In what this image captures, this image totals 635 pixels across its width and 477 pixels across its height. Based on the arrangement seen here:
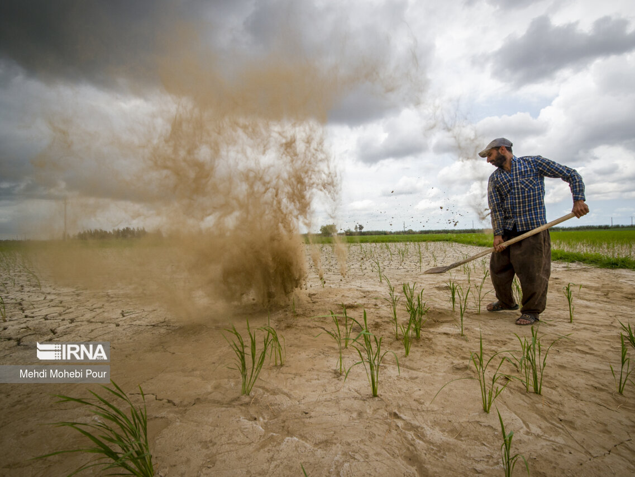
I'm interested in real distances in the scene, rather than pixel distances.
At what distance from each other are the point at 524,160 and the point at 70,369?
4924 mm

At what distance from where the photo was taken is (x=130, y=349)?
302 cm

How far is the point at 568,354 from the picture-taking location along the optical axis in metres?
2.44

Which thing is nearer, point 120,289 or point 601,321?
point 601,321

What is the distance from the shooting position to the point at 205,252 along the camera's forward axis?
3647 mm

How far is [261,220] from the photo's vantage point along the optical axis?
3.76 m

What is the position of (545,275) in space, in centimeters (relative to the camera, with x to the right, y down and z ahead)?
(250, 41, 330)

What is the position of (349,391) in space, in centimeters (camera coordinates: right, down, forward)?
(21, 101, 204)

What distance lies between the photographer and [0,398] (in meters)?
2.19

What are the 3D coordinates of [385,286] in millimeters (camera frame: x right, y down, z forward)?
(1237, 869, 5587)

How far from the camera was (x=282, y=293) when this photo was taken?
4.15m

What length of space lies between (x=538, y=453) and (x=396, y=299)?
2.18 meters

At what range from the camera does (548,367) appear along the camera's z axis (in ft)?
7.35

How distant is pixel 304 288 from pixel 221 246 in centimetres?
194

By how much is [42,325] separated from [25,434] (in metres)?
2.80

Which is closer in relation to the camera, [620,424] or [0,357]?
[620,424]

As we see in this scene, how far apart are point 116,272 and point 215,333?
59.1 inches

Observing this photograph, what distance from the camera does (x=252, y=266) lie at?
152 inches

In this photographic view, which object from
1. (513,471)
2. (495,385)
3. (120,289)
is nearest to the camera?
(513,471)

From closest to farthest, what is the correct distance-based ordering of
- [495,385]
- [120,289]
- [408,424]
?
[408,424] → [495,385] → [120,289]

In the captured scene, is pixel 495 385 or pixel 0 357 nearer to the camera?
pixel 495 385

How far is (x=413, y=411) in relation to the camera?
70.8 inches

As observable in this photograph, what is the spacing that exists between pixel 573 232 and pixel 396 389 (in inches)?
1281
